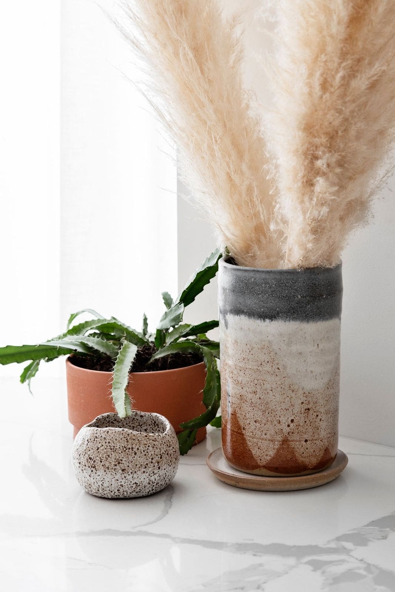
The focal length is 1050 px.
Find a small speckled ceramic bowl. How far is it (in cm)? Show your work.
Pixel: (126, 454)
Opposite edges: (72, 463), (178, 447)
Apparent span = sqrt((178 - 72)^2 + (463 - 447)^2) = 107 px
Physical span: about 11.0 cm
Depth = focal length * physical span / apparent span = 1050 * 11.0 / 107 = 107.9 cm
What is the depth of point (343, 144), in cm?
98.5
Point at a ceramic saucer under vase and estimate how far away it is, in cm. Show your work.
Pixel: (273, 481)
Opposite edges: (213, 473), (338, 475)
Apparent span = sqrt((338 - 213)^2 + (475 - 473)^2) = 125 px
Physical span: about 13.3 cm
Depth = focal length * physical span / apparent span = 1050 * 13.3 / 125 = 111.7 cm
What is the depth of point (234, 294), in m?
1.094
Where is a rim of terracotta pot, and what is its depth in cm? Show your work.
Pixel: (133, 372)
Opposite edges: (66, 363), (203, 365)
Apparent span = sqrt((203 - 66)^2 + (365 - 363)^2) = 137 px
Physical span: about 15.9 cm
Depth = focal length * physical span / apparent span = 1050 * 15.9 / 137 = 121.9 cm
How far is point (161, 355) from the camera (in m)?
1.224
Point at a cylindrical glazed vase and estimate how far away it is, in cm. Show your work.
Pixel: (280, 367)
Opposite edges: (279, 270), (280, 474)
Apparent span = sqrt((280 - 279)^2 + (474 - 270)^2) = 204 px
Physical span: about 21.3 cm
Depth = focal length * physical span / apparent span = 1050 * 21.3 / 204 = 109.6 cm
